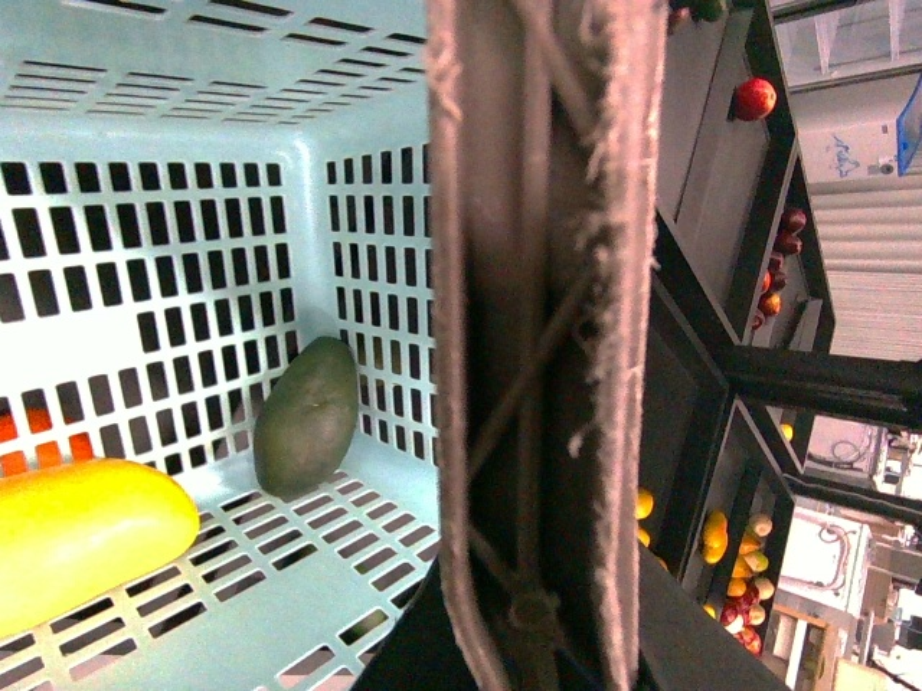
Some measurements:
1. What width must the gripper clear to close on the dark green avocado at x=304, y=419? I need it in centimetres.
Approximately 5.4 centimetres
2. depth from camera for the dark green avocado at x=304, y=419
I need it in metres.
Approximately 0.320 metres
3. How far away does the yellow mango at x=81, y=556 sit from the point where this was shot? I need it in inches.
Approximately 9.2 inches
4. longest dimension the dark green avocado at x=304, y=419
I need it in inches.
Approximately 3.8 inches
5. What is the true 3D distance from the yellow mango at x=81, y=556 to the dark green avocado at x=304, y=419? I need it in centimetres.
Approximately 12.0 centimetres
